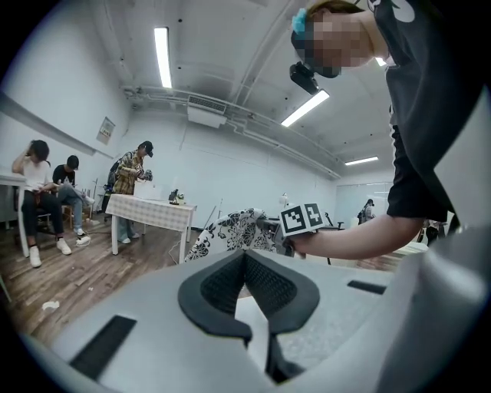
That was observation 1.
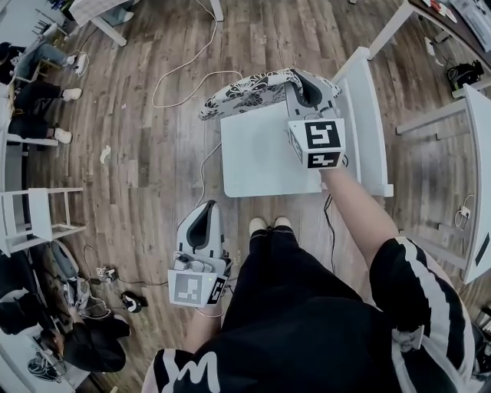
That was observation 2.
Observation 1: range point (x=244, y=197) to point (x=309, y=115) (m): 3.15
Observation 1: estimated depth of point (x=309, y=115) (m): 2.77
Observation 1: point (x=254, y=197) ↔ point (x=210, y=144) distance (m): 2.00
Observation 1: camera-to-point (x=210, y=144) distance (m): 3.04
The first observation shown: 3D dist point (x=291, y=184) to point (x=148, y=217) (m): 4.02
